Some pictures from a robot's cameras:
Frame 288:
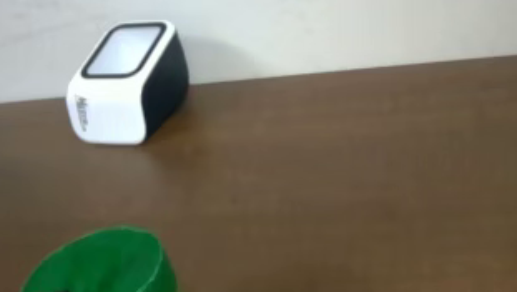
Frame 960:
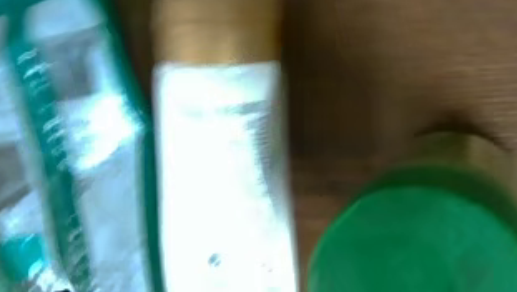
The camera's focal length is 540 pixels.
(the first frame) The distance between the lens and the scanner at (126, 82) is 54.1 centimetres.
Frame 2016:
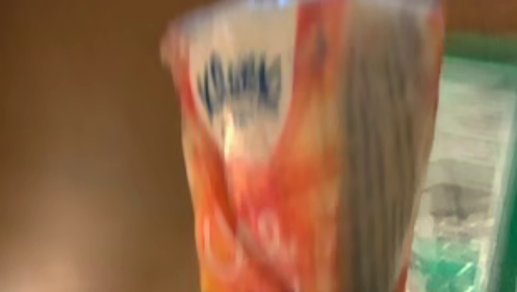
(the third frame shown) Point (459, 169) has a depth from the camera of 32.0 centimetres.
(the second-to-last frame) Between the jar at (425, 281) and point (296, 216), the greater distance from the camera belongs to point (296, 216).
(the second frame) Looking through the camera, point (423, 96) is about 21.5 centimetres away.
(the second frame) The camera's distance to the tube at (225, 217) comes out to 22.1 centimetres.
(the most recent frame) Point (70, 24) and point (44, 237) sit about 17.0 centimetres from each other.
